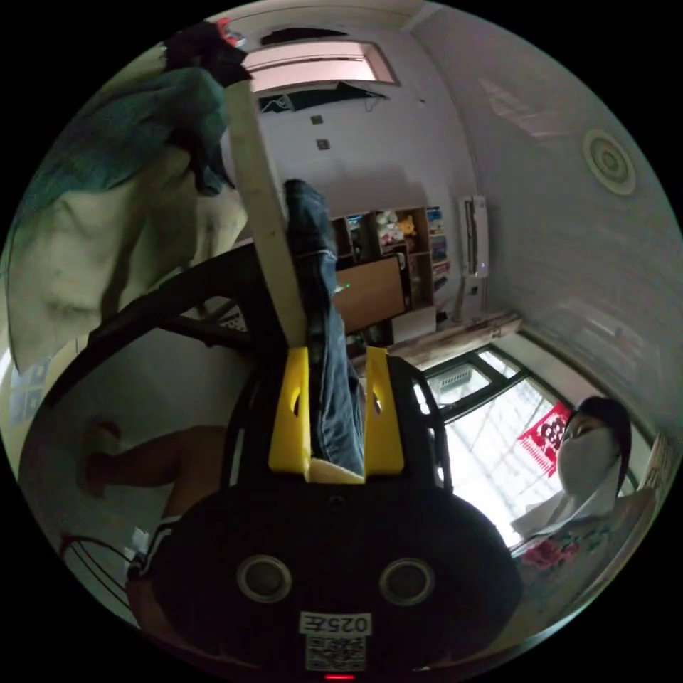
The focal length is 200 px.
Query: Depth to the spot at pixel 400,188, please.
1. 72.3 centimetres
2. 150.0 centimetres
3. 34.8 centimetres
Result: 2
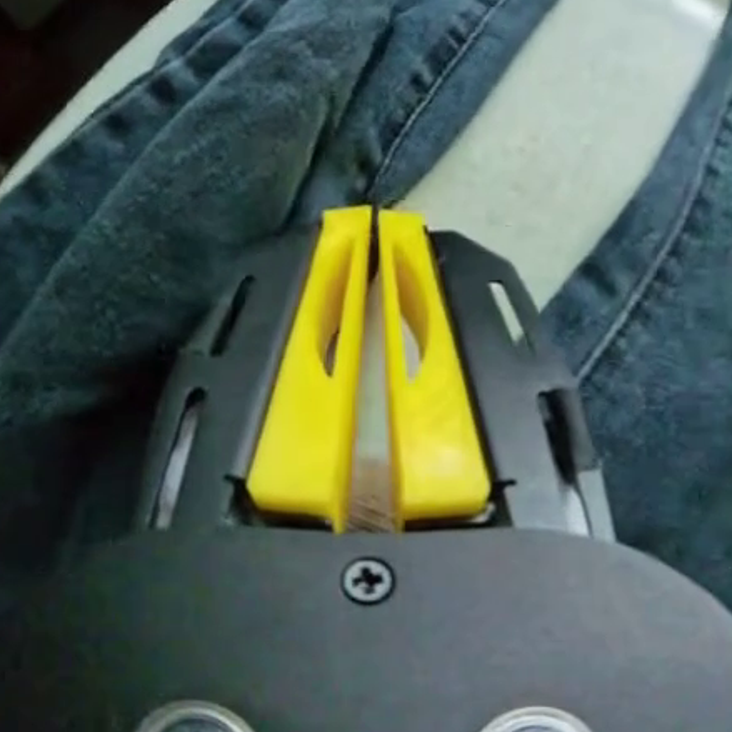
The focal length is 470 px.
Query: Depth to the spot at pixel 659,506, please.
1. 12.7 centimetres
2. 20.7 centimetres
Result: 2
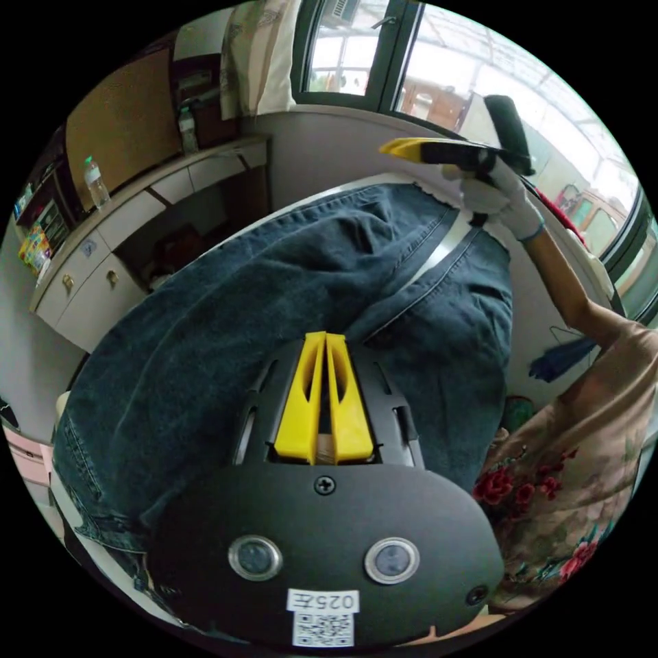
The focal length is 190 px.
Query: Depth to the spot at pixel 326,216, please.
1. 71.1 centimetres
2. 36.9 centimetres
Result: 2
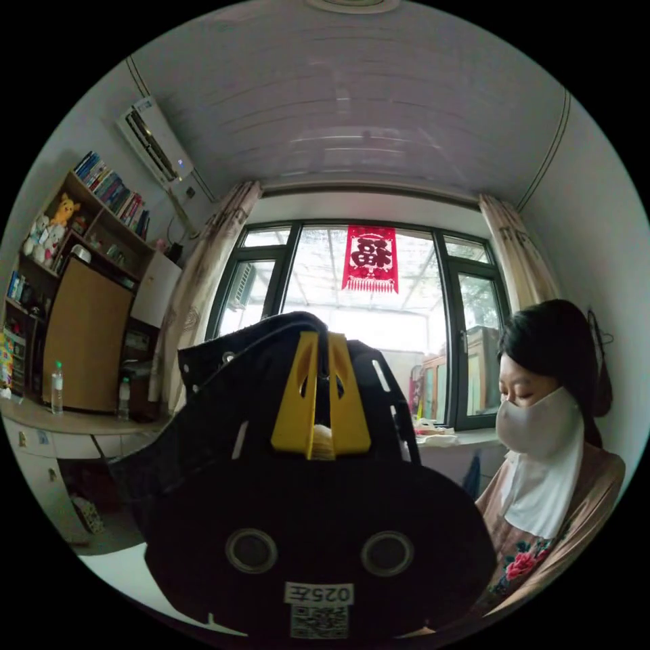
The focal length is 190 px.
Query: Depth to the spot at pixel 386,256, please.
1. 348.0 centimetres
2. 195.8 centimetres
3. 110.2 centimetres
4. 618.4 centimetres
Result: 2
